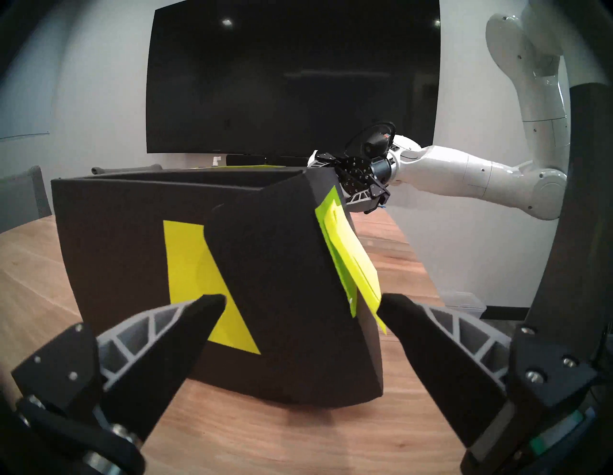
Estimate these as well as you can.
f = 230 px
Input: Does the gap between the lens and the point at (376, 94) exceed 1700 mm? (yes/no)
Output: No
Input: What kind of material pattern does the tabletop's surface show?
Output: Woodgrain
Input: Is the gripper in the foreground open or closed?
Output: Open
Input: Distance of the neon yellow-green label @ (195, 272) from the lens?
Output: Roughly 135 mm.
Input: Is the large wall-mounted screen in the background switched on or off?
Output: Switched off
